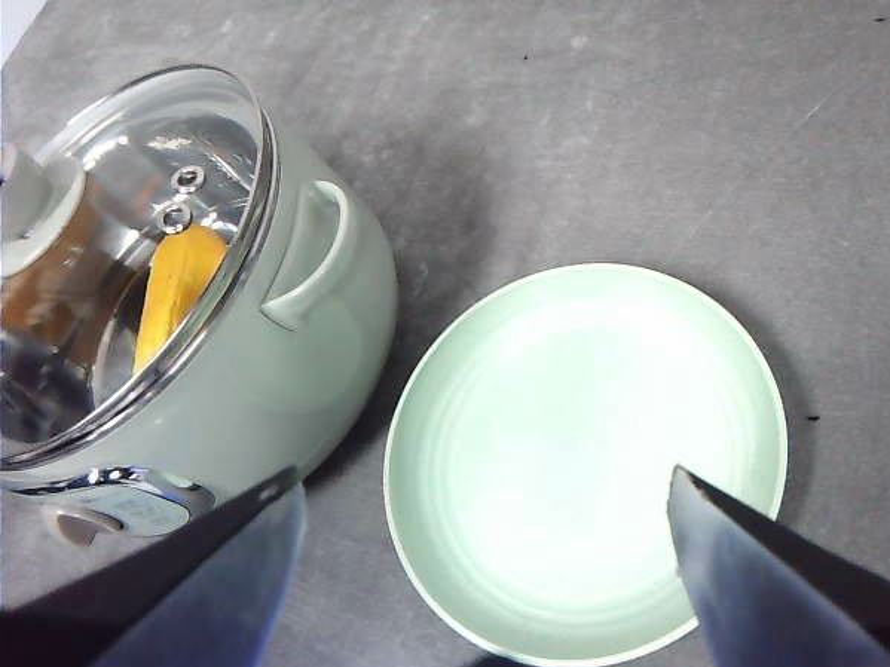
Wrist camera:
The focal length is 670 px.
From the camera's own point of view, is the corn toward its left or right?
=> Left
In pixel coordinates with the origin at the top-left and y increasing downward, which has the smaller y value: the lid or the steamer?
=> The lid
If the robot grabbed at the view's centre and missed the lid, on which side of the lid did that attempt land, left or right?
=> Right
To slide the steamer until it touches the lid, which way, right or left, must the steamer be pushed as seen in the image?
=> Left
